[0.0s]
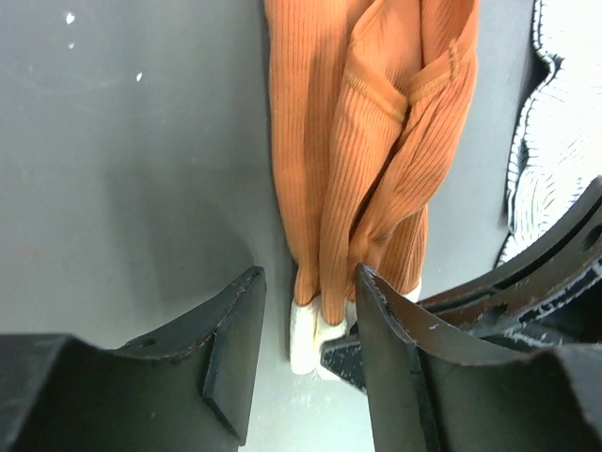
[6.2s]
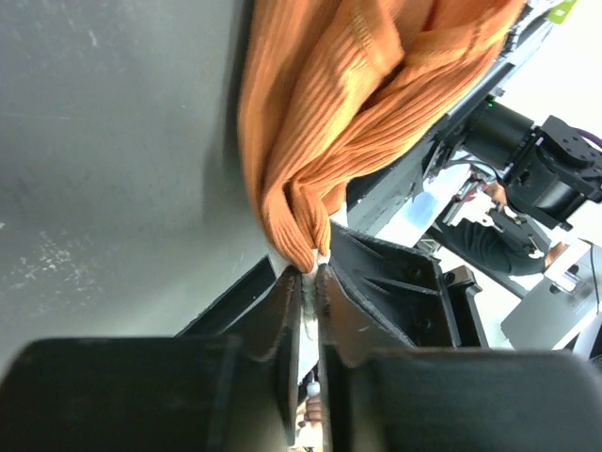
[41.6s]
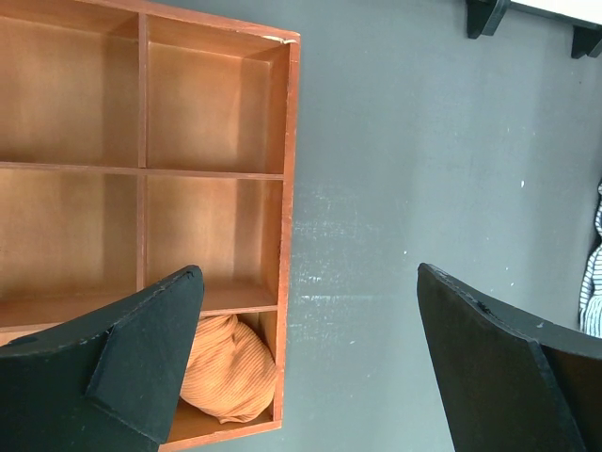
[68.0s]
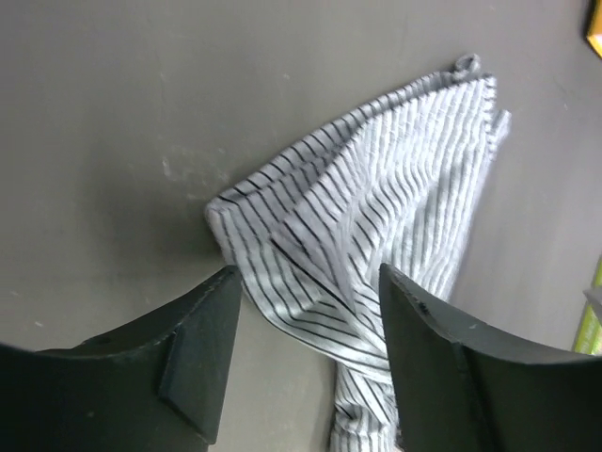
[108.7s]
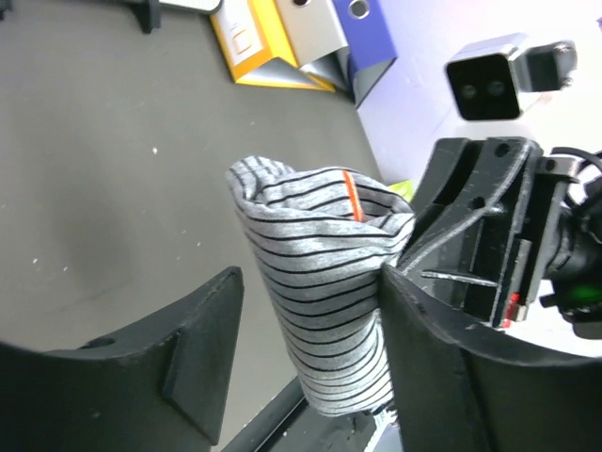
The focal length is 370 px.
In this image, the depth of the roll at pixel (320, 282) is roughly 0.14 meters.
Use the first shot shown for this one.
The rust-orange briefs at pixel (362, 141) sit 0.13 meters from the camera.
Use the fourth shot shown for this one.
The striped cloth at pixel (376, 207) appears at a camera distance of 0.19 meters.
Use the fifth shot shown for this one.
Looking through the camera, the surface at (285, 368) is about 0.44 meters away.
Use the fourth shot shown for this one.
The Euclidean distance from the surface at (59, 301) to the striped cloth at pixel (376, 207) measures 0.14 meters.
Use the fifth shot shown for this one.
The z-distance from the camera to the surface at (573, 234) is 0.23 meters.
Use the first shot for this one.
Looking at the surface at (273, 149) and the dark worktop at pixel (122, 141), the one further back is the surface at (273, 149).
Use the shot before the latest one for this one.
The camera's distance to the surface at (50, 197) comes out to 0.12 meters.
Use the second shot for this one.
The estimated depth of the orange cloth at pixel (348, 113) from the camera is 0.12 meters.
